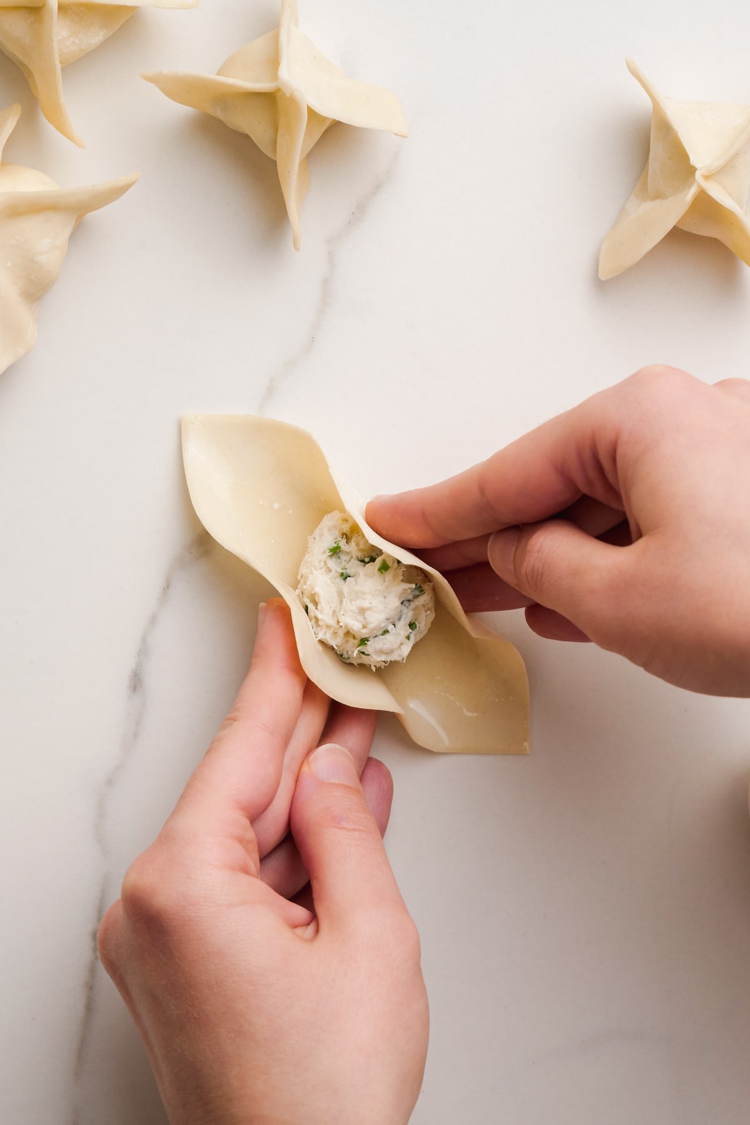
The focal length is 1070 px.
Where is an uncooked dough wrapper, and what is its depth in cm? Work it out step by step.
Position in the image: (274, 535)
Edges: (185, 417), (513, 752)
Size in pixels = sqrt((513 - 185)^2 + (752 - 417)^2) = 469 px
True size ≈ 11.8 cm
Depth = focal length * true size / size in pixels = 1070 * 11.8 / 469 = 26.9 cm
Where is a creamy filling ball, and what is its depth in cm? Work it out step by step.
Position in the image: (362, 595)
Edges: (312, 534), (408, 654)
Size in pixels = sqrt((408 - 312)^2 + (654 - 534)^2) = 154 px
True size ≈ 3.8 cm
Depth = focal length * true size / size in pixels = 1070 * 3.8 / 154 = 26.4 cm
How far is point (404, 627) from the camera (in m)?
0.263
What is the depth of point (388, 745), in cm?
28.1
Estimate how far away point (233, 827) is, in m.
0.226
